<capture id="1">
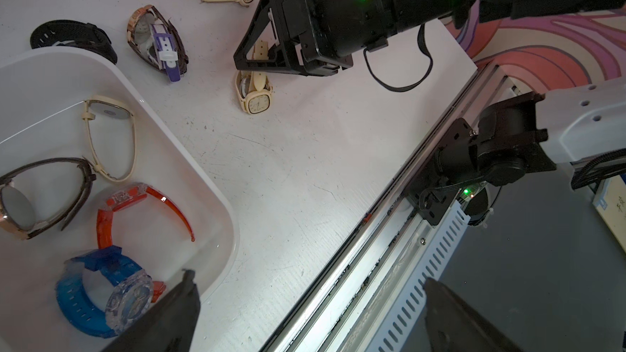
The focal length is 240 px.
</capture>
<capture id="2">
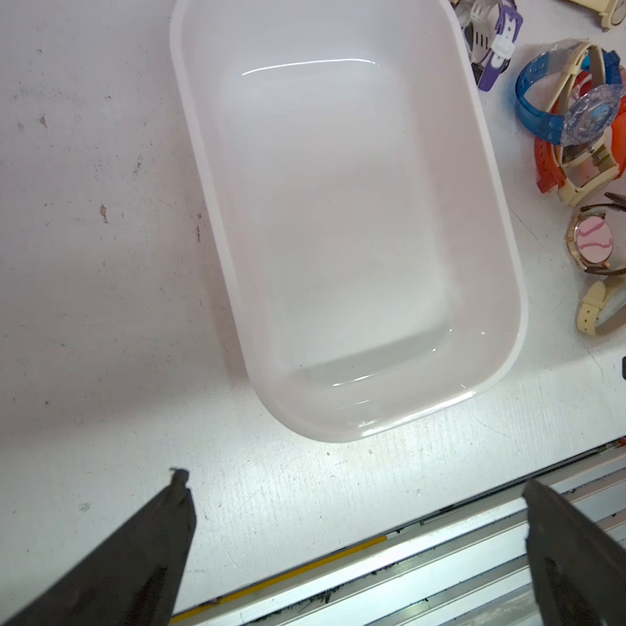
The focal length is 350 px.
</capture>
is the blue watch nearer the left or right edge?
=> right
